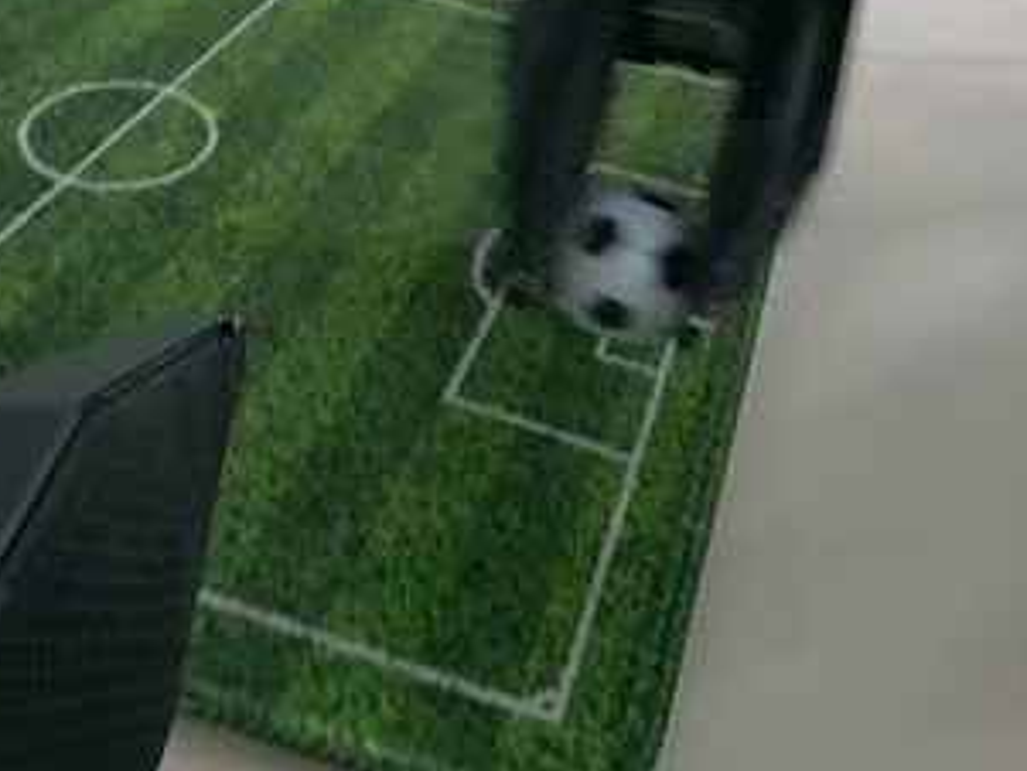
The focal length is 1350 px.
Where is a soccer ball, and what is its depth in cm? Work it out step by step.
Position in the image: (626, 250)
Opposite edges: (624, 192), (624, 336)
Size in pixels = 336 - 192 = 144 px
True size ≈ 2.1 cm
Depth = focal length × true size / size in pixels = 1350 × 2.1 / 144 = 19.7 cm
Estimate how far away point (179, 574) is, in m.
0.088
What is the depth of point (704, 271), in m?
0.190
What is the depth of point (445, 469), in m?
0.189
